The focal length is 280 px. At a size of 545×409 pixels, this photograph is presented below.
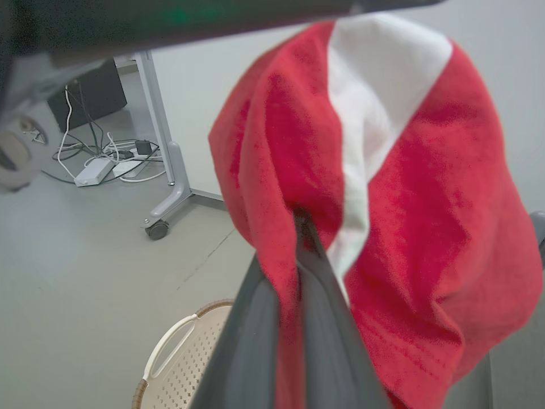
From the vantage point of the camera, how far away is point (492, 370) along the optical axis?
0.390 metres

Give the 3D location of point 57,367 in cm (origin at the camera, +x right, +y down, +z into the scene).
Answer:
(-43.2, 32.8, 56.6)

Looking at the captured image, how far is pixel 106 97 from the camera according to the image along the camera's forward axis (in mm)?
1814

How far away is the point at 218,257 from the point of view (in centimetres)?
79.0

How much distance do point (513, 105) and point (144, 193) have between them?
1.111m

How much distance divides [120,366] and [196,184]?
528 millimetres

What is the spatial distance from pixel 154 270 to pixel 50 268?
29.7 centimetres

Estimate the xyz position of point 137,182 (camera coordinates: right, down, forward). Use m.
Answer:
(-0.541, -0.091, 1.149)

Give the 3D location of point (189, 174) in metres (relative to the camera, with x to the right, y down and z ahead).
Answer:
(-0.266, -0.098, 0.907)

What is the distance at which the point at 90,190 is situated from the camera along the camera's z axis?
1111 millimetres

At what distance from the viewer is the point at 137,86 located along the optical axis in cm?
236.0

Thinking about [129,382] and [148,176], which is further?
[148,176]

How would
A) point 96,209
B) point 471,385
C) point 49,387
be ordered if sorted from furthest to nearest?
point 96,209 > point 49,387 > point 471,385

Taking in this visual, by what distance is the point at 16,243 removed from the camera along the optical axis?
87.5 centimetres

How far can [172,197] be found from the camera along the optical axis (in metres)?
0.906

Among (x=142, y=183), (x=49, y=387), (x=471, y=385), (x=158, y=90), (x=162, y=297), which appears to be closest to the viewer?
(x=471, y=385)

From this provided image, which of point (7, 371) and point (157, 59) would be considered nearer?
point (7, 371)

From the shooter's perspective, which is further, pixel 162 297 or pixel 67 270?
pixel 67 270

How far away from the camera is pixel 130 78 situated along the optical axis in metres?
2.554

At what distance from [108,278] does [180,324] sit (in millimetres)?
406

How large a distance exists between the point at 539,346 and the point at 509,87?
410 millimetres

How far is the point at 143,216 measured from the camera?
3.149ft

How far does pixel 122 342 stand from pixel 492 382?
0.687m
